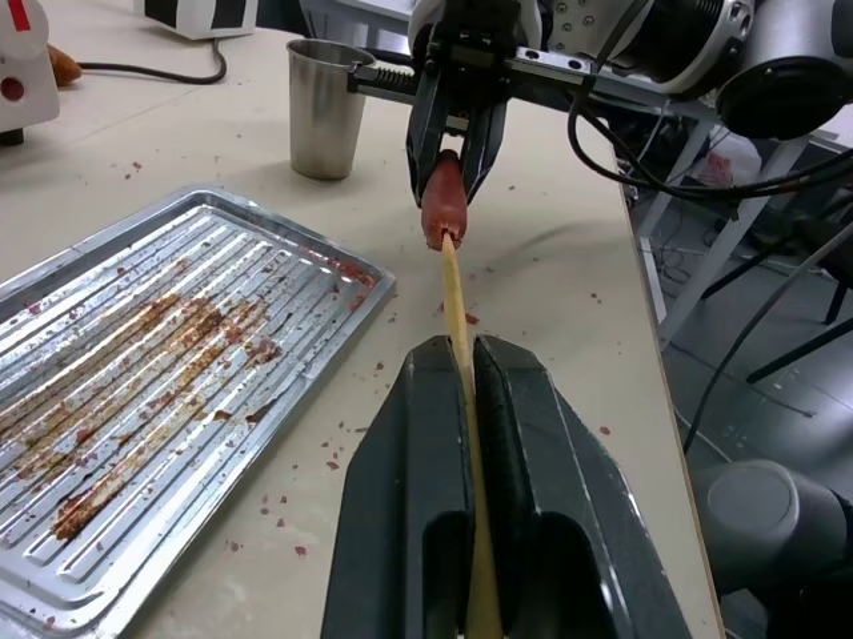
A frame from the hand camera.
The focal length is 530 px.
What width must the gripper clear to close on the cup seen at 324,111? approximately 2.0 inches
Determine the length of the cup seen at 324,111. approximately 4.0 inches
Estimate the distance from the camera to the cup seen at 324,111. approximately 14.3 inches
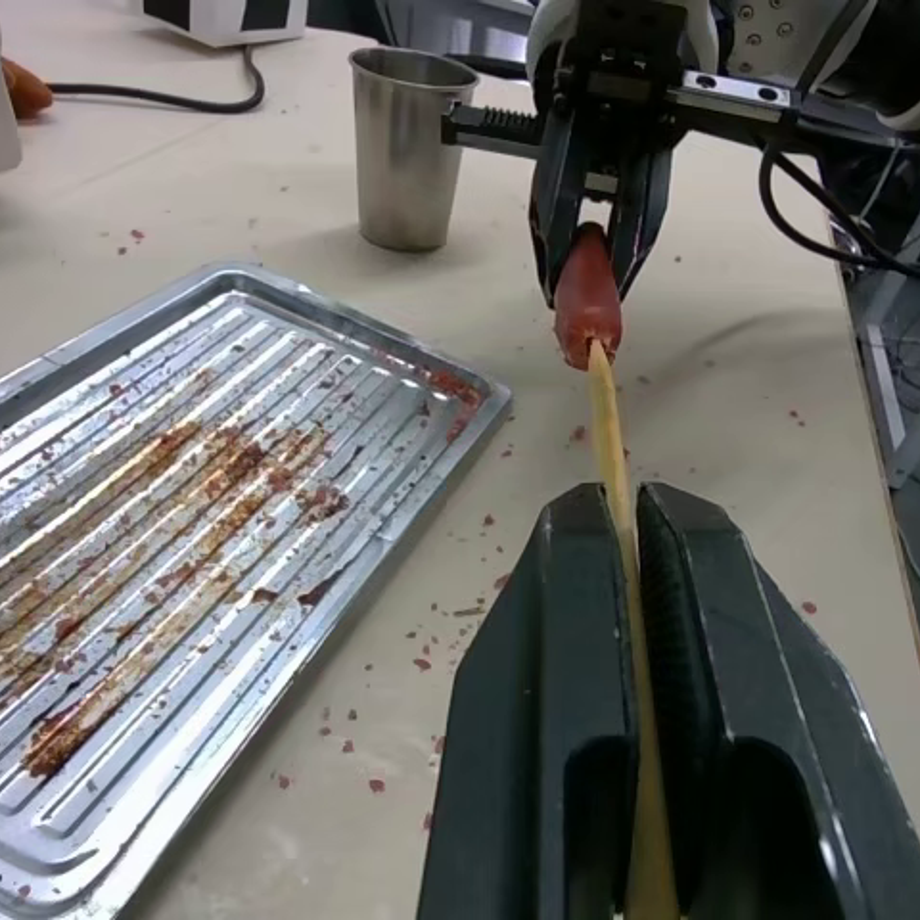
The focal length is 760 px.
What width must the gripper clear to close on the steel cup seen at 407,148? approximately 2.0 inches
Determine the length of the steel cup seen at 407,148. approximately 3.9 inches
Estimate the distance from the camera to the steel cup seen at 407,148. approximately 14.1 inches
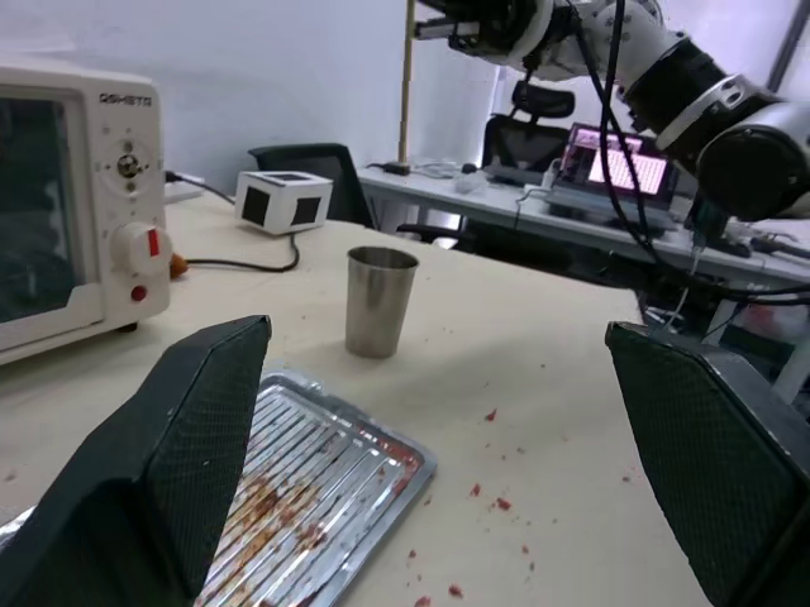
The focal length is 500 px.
Estimate the distance from the camera to the cup seen at 377,300. approximately 16.2 inches
